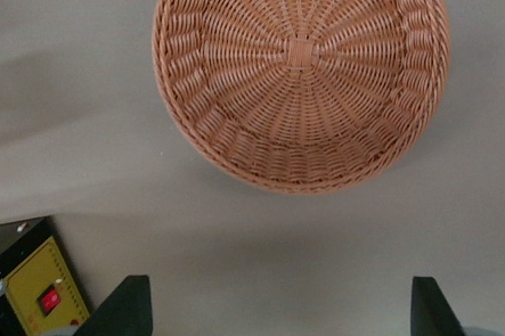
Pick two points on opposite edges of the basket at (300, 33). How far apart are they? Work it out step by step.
Actual size: about 28.7 cm
Edge pixels: (153, 43), (448, 43)
Apparent size = 448 - 153 = 295 px
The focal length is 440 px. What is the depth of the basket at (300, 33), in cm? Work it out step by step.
Distance = focal length * actual size / apparent size = 440 * 28.7 / 295 = 42.8 cm
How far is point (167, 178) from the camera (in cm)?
54.4
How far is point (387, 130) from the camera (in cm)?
48.1
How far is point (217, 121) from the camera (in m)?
0.49
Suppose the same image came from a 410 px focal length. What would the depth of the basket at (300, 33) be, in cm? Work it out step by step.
Distance = focal length * actual size / apparent size = 410 * 28.7 / 295 = 39.9 cm
